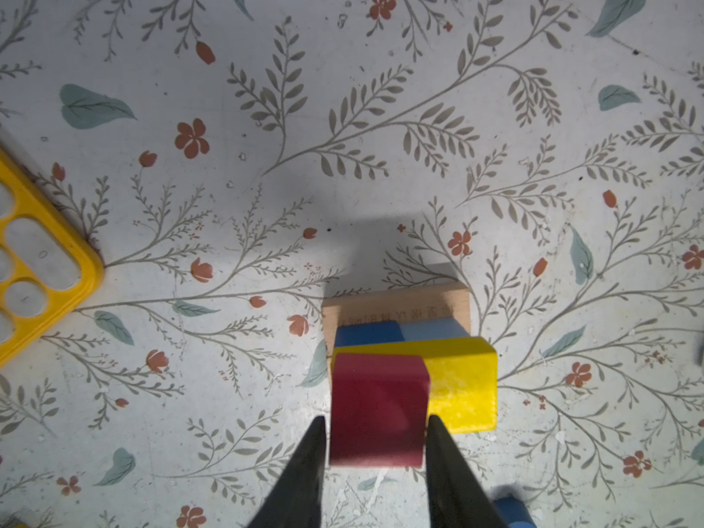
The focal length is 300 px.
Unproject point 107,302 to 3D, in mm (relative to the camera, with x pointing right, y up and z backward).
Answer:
(-125, -18, -164)

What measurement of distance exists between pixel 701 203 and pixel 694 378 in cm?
10.1

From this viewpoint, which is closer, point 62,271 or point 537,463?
point 62,271

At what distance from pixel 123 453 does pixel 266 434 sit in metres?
0.080

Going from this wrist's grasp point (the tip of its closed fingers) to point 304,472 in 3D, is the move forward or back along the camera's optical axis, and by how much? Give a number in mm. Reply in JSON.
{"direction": "back", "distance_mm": 22}

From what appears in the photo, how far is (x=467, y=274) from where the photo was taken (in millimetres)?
159

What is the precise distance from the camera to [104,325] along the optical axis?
0.166 meters

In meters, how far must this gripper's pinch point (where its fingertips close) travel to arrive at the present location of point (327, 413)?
0.087

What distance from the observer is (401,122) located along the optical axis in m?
0.147

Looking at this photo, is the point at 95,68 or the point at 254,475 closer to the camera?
the point at 95,68

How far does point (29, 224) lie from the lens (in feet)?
0.484

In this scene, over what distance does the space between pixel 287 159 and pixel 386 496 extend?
0.632 feet

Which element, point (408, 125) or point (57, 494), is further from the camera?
point (57, 494)

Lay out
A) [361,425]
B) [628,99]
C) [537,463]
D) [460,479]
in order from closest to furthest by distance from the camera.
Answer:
[460,479] < [361,425] < [628,99] < [537,463]

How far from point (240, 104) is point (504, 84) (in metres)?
0.130

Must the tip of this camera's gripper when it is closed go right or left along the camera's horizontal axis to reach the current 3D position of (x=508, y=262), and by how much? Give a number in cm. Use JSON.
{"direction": "right", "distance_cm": 8.0}

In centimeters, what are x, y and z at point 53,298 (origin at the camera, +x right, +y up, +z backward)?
(-14.1, -1.6, -15.3)

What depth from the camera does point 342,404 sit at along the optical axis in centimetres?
9.1

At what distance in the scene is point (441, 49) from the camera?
141mm

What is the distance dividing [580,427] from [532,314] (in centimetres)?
7.8

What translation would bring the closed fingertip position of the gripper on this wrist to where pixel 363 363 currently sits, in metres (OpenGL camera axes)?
(-0.003, 0.021, 0.000)

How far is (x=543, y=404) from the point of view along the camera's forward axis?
17.0 cm

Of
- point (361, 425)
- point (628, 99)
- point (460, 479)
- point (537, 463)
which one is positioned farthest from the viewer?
point (537, 463)

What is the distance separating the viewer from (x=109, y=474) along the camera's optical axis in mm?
180

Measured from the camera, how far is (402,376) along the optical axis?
9.0 centimetres

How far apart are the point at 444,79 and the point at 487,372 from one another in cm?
12.8

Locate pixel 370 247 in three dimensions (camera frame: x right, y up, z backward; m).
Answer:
(0.011, 0.008, -0.157)
